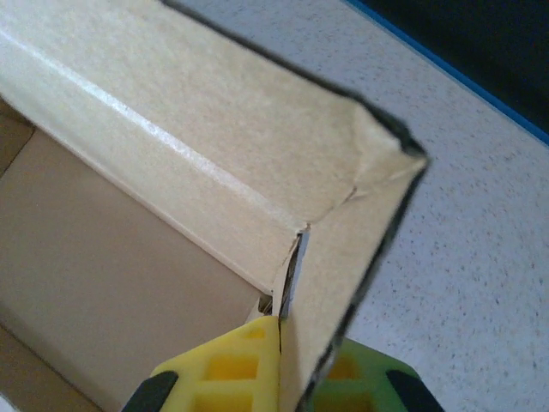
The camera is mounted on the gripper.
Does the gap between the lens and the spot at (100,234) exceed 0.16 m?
Yes
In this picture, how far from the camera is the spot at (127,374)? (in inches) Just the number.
10.9
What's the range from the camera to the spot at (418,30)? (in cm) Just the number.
37.3
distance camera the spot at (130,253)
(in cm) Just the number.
29.8
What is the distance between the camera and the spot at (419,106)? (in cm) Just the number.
34.8
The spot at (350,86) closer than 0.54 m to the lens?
Yes
